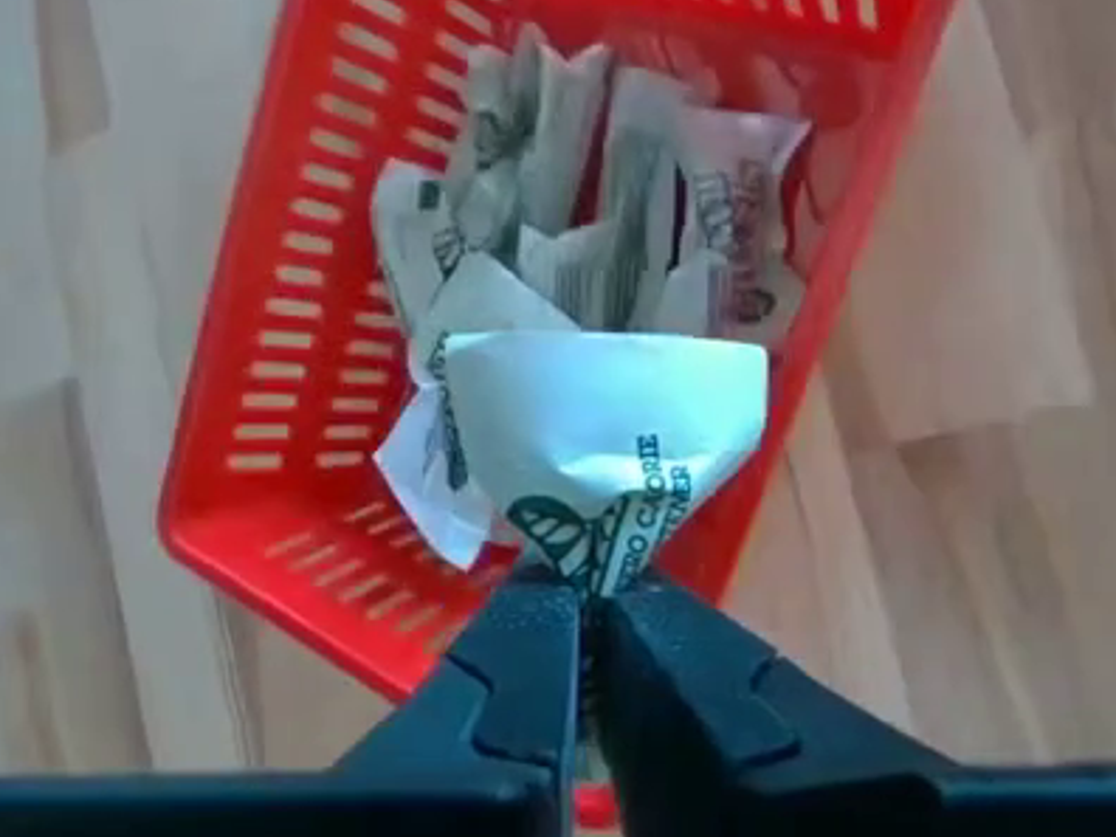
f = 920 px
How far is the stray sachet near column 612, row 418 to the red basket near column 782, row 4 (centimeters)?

12

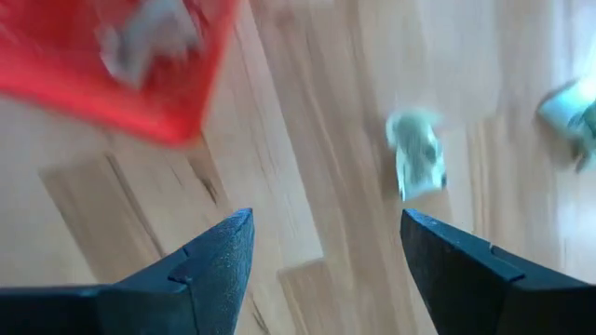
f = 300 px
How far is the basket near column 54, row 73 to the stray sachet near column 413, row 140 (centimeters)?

18

